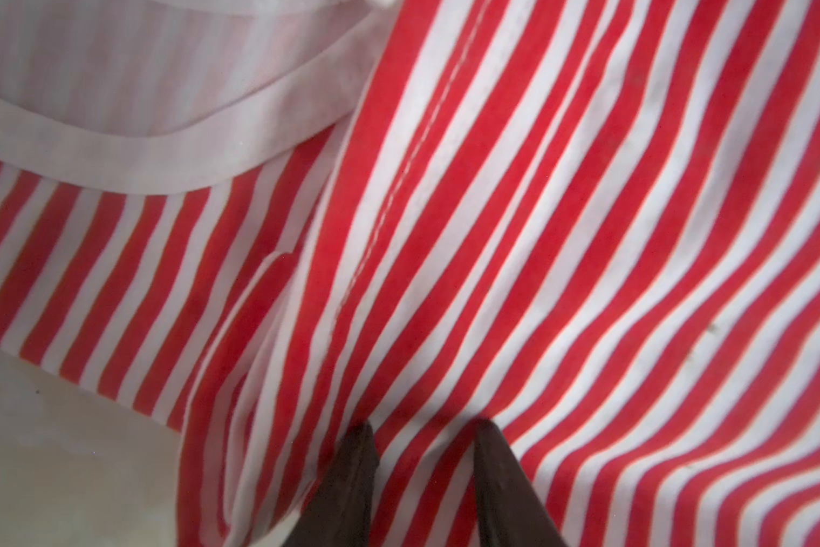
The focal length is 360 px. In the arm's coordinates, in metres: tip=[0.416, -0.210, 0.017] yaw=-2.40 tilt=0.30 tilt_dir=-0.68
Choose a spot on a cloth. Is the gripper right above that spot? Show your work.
Cloth: at (606, 247)
Spot straight below the gripper: (414, 457)
Gap right in the picture ≈ 0.043 m
Gap up in the picture ≈ 0.053 m
Picture right, in the arm's axes = (cos(yaw), sin(yaw)) = (cos(-2.40), sin(-2.40)) = (-0.737, -0.675)
Picture up, in the arm's axes = (-sin(yaw), cos(yaw)) = (0.675, -0.737)
Move = gap right × picture right + gap up × picture up = 0.043 × (-0.737, -0.675) + 0.053 × (0.675, -0.737) = (0.004, -0.068) m
Target = tip + move = (0.416, -0.210) + (0.004, -0.068) = (0.420, -0.278) m
Distance to move = √(0.004² + (-0.068)²) = 0.068 m
Lined up (within 0.02 m)? 0.068 ≥ 0.02, so no
